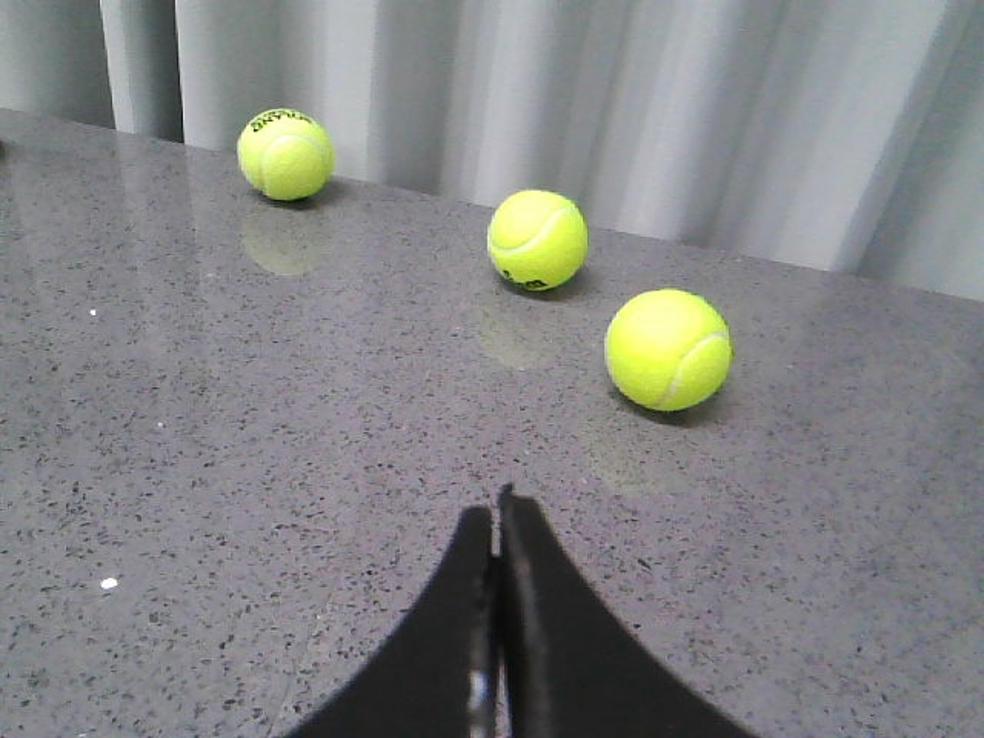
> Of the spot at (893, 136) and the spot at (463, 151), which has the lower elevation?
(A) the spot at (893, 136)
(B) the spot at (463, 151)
(B)
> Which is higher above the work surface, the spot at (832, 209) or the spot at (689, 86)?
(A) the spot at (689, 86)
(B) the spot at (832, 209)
(A)
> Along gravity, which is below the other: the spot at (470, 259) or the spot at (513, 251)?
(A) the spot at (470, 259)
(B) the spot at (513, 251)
(A)
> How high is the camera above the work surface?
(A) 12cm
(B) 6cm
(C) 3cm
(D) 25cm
(D)
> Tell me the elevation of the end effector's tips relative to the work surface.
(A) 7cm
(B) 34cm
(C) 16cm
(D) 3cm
(C)
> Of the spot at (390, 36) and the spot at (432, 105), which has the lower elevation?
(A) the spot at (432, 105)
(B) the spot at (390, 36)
(A)
